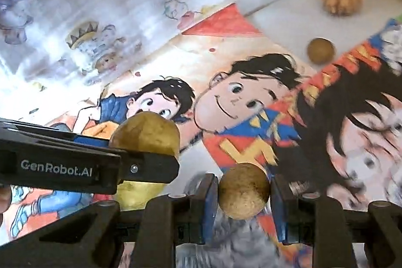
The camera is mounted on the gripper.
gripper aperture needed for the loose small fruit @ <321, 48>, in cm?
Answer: roughly 3.1 cm
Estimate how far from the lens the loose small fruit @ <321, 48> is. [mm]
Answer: Somewhere near 319 mm.
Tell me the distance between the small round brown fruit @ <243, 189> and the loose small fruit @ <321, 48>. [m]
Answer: It's about 0.226 m.
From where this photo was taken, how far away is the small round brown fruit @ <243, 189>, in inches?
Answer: It's 5.0 in away.
